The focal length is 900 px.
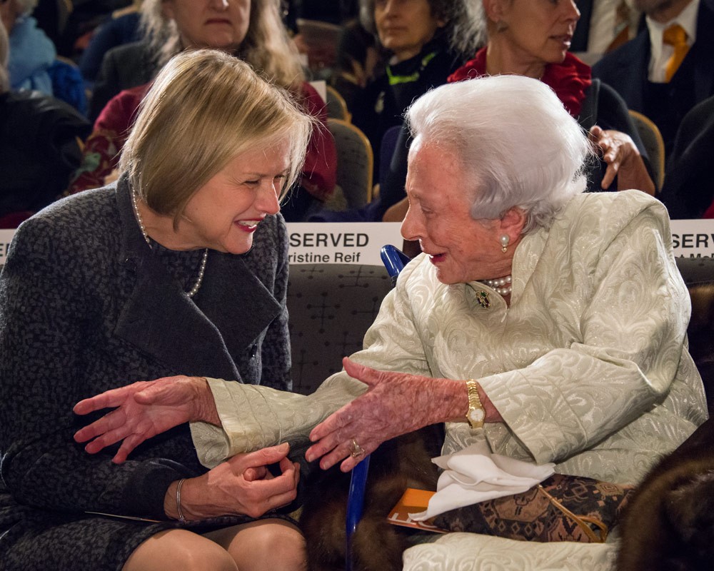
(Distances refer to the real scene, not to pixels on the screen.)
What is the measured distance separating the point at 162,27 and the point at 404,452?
2169 millimetres

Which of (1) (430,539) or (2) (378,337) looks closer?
(1) (430,539)

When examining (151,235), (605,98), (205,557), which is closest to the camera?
(205,557)

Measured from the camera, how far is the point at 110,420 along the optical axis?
153cm

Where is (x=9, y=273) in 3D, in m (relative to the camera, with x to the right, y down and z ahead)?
(-0.61, -0.02, 1.57)

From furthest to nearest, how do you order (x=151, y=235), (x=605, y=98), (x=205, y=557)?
(x=605, y=98) → (x=151, y=235) → (x=205, y=557)

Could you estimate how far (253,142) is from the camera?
5.40 feet

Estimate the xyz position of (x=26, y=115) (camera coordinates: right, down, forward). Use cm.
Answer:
(-128, -66, 347)

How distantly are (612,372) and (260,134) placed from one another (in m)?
0.75

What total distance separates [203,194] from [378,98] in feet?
6.38

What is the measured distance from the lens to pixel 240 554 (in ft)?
5.11

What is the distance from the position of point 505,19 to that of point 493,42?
8 centimetres

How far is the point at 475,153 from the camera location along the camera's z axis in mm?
1647

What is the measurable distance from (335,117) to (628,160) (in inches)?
50.3

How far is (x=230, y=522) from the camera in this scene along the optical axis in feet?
5.41

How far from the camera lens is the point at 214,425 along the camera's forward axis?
1.65 meters

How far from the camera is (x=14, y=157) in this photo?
343 centimetres

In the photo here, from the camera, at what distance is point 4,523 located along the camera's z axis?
5.18ft

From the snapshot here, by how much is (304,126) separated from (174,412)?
602 millimetres

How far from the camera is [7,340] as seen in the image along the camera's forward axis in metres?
1.53

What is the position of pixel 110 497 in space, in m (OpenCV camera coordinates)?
(-0.42, 0.36, 1.53)

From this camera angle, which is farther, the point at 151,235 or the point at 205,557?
the point at 151,235
